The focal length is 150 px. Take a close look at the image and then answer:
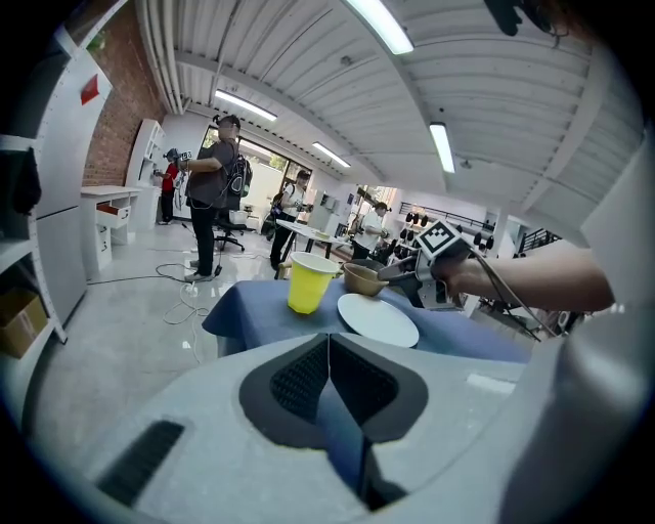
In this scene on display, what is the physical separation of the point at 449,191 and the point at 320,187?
4.039 meters

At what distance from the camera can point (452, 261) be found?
22.4 cm

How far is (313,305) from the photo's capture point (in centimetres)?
22.4

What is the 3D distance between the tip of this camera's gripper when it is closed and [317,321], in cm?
11.1

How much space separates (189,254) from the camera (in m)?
1.740

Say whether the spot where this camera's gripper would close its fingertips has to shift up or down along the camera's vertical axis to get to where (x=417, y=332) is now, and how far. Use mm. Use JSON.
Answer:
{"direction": "down", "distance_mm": 76}

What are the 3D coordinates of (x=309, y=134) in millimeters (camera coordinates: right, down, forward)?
(-449, -3106, 3236)

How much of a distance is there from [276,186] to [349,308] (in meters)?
5.235

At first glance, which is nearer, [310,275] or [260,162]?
[310,275]

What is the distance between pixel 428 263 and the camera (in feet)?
0.779

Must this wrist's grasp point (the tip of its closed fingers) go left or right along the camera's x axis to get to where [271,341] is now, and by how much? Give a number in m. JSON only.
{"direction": "left", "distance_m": 0.069}

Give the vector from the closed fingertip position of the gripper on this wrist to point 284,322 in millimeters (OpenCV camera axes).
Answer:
(-64, 29, 77)

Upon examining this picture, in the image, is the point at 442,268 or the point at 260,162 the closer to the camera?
the point at 442,268

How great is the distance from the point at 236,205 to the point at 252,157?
2.236 metres

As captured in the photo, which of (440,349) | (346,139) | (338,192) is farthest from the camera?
(338,192)

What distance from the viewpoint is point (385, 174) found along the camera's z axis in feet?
13.746

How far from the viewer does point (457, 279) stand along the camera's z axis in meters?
0.214

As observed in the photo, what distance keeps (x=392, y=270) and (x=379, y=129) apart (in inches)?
127.80

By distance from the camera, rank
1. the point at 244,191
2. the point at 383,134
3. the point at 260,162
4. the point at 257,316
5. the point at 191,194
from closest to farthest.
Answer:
the point at 257,316, the point at 191,194, the point at 244,191, the point at 383,134, the point at 260,162

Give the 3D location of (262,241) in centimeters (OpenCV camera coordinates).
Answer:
(-162.6, -44.5, 368.0)

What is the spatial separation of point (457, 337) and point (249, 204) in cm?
511.7

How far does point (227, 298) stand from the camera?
0.754 ft

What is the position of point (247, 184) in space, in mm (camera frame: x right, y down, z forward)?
(-864, -797, 1460)

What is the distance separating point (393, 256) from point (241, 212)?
3613 millimetres

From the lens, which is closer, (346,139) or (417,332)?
(417,332)

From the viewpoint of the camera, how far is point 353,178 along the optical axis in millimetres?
4937

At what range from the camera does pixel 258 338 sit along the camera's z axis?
0.495ft
